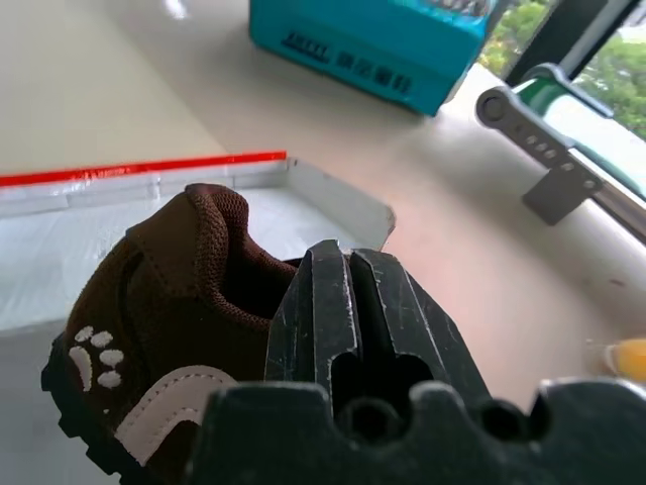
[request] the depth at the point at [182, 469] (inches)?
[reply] It's about 4.3 in away.
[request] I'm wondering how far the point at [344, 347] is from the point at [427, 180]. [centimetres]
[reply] Somewhere around 27.8 cm.
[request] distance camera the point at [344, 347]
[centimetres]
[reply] 6.2 cm.
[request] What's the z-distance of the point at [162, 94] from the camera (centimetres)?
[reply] The camera is 30.4 cm from the point at [162, 94].
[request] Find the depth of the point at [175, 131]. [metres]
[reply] Roughly 0.278 m from the viewpoint.
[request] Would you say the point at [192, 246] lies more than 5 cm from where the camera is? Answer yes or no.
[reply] yes
